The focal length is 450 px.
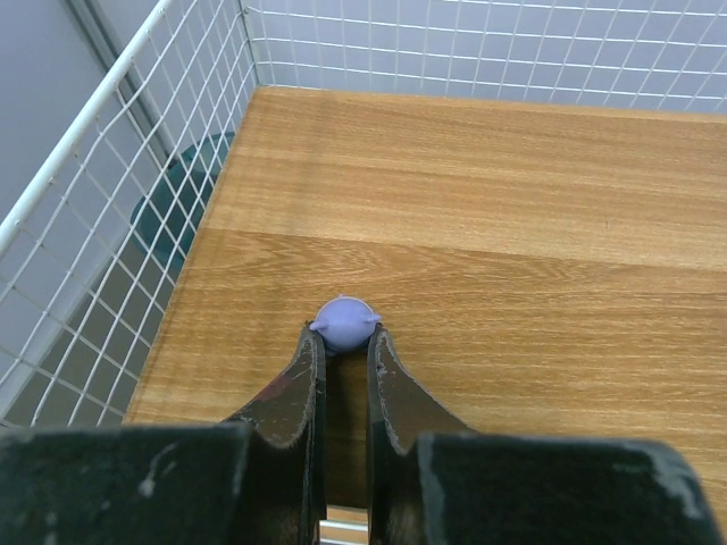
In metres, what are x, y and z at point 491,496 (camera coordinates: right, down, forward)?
(0.009, 0.015, 0.030)

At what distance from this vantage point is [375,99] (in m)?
0.23

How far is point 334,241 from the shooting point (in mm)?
178

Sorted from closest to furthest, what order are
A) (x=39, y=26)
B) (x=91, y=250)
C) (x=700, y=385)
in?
(x=700, y=385)
(x=39, y=26)
(x=91, y=250)

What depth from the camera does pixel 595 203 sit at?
18.7 cm

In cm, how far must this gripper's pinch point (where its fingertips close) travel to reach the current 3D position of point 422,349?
2.5

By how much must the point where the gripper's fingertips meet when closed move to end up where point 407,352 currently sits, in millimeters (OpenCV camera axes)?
(19, 6, 4)

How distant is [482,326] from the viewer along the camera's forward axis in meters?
0.16

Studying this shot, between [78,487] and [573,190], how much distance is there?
0.662 feet

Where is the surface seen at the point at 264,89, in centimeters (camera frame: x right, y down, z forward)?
(-5.2, -9.8, 23.2)

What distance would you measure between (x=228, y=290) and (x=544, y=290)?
11.8 cm

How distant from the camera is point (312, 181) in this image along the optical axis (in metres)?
0.20

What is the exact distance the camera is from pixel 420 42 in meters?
0.51

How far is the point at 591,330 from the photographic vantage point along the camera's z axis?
0.16 metres

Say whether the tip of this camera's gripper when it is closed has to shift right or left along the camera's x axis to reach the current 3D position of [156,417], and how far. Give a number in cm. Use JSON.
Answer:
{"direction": "left", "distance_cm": 6.3}

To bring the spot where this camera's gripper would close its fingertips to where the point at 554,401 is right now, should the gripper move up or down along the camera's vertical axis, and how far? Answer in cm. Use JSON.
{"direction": "down", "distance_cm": 2.0}

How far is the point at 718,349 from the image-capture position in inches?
5.97

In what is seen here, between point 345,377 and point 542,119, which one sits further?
point 542,119

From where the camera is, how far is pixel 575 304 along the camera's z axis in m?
0.16

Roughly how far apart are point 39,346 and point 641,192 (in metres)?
0.73

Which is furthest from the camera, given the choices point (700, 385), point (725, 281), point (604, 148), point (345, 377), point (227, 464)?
point (604, 148)

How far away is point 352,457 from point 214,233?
0.344ft

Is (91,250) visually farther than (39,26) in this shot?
Yes

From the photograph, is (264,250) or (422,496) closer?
(422,496)

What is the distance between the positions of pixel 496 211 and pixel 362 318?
8.3cm

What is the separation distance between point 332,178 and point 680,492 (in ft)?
0.59

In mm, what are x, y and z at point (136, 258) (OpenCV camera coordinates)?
(-351, -28, 687)
